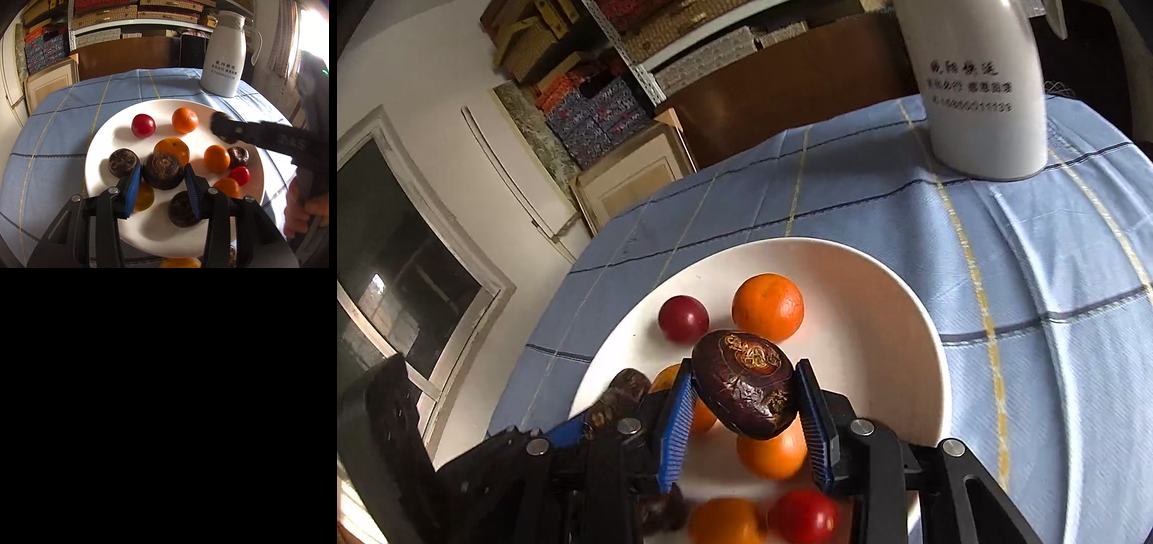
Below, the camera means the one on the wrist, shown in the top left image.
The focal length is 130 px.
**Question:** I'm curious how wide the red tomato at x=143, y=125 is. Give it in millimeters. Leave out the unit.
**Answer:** 39

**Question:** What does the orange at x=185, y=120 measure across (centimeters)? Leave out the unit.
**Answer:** 4

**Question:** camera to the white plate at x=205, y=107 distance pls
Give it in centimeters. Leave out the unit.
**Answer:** 24

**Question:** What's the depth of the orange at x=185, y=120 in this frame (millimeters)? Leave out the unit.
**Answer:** 199

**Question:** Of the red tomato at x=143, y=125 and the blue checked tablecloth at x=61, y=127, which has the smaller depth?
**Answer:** red tomato

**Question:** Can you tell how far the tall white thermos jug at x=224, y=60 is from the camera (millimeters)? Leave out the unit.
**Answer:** 296

